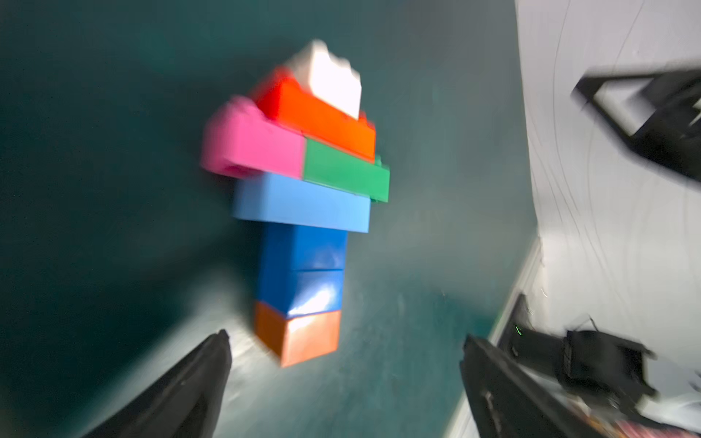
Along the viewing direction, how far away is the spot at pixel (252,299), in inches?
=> 5.0 in.
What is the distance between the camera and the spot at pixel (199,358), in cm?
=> 7.9 cm.
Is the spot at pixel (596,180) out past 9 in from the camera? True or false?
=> True.
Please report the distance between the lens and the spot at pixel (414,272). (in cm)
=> 22.7 cm.
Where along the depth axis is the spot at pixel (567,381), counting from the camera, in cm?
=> 34.9 cm.
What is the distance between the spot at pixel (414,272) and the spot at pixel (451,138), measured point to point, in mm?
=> 146 mm.
